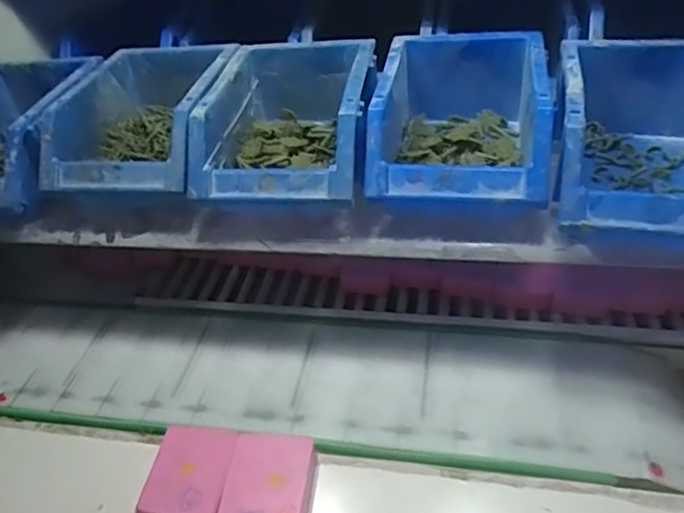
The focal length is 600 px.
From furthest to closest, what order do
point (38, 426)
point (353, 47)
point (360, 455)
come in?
point (353, 47) → point (38, 426) → point (360, 455)

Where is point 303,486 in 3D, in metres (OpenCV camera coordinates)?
(-0.025, 0.146, 0.384)

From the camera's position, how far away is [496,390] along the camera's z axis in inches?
17.42

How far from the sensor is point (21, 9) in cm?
57.5

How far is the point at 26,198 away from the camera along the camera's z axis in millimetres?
468

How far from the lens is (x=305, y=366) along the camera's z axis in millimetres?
475

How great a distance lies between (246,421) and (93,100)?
0.968ft

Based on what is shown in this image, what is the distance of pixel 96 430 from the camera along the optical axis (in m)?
0.452

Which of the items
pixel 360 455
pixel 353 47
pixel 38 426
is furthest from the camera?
pixel 353 47

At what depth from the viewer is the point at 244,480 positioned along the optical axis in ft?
1.287

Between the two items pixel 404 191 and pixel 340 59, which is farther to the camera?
pixel 340 59

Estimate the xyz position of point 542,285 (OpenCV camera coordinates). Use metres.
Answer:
(0.166, 0.024, 0.504)

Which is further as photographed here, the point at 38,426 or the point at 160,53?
the point at 160,53

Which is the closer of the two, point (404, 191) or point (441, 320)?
point (404, 191)

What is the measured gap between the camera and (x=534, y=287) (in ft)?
1.664

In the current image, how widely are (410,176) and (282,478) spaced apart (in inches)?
8.59

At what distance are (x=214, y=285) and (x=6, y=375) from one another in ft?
0.624

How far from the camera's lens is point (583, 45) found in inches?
18.33

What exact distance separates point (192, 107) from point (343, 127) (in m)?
0.119

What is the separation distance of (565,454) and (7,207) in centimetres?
43.6

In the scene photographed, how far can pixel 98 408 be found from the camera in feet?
1.524

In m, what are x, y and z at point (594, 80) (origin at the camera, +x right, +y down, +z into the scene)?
(0.194, -0.135, 0.469)
